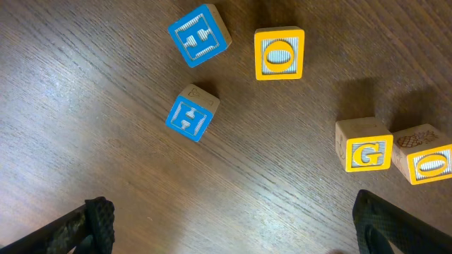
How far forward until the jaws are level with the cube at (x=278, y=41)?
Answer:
78 mm
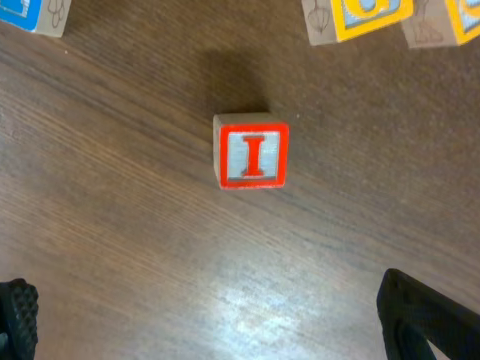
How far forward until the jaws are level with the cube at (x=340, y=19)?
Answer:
70 mm
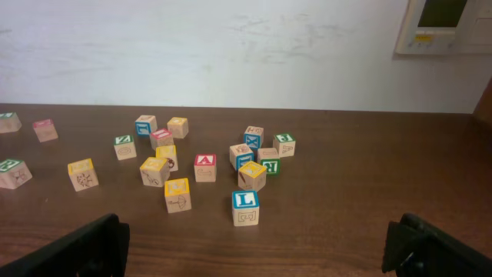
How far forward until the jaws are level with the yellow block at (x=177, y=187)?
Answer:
194 mm
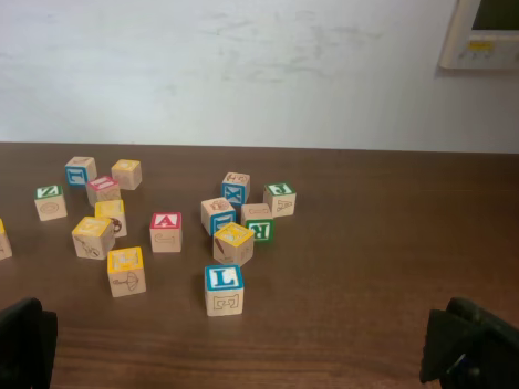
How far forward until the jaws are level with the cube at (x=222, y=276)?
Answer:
174 mm
